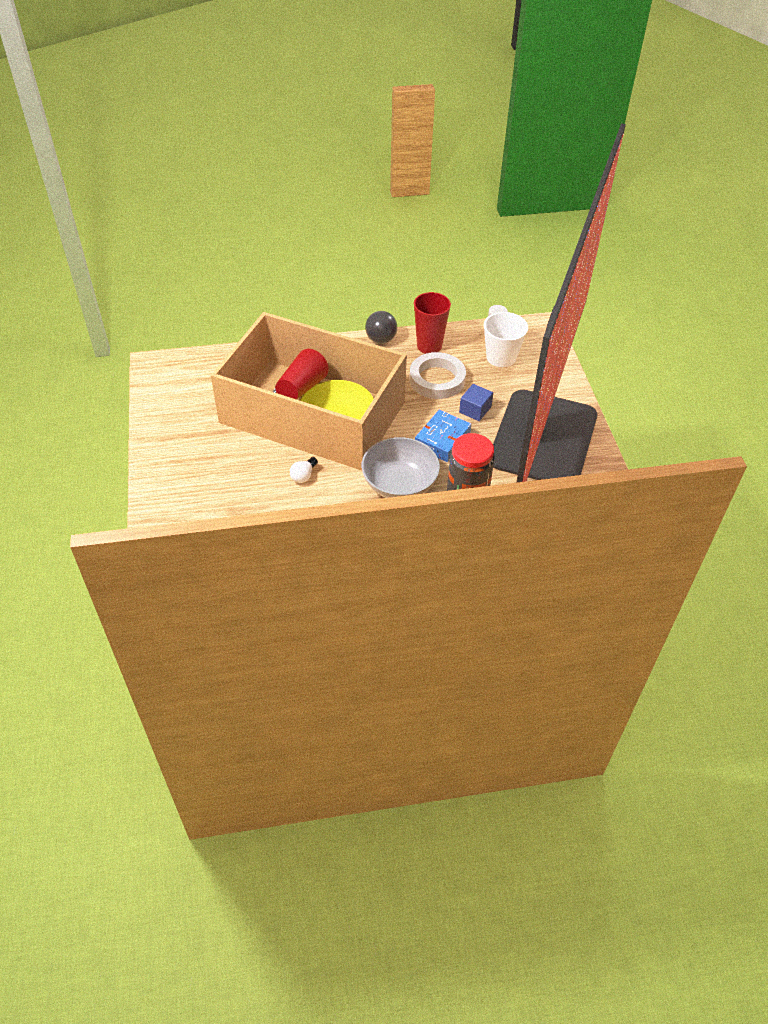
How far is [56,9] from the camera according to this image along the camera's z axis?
430.0 centimetres

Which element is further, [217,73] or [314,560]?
[217,73]

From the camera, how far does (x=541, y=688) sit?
170.3 cm

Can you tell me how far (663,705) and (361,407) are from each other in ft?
3.469

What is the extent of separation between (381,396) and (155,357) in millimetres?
525

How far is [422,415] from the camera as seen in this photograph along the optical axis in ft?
5.816

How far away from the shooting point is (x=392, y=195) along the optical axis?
3.568 metres

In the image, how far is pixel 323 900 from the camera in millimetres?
1894

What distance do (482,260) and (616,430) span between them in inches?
36.38

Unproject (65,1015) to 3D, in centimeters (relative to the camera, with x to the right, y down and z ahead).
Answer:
(-60.6, 95.8, 175.3)

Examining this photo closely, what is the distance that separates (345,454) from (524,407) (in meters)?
0.371

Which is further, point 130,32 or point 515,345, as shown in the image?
point 130,32

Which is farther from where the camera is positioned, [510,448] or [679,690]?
[679,690]

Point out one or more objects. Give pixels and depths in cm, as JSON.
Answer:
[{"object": "jar", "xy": [470, 462], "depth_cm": 149.2}, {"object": "monitor", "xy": [565, 414], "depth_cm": 176.5}]

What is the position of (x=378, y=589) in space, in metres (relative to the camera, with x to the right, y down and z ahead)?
(-0.008, 0.115, 1.370)

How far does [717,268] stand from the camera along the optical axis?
3.311 meters

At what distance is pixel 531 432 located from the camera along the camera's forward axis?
1.335m

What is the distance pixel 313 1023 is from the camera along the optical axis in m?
1.750
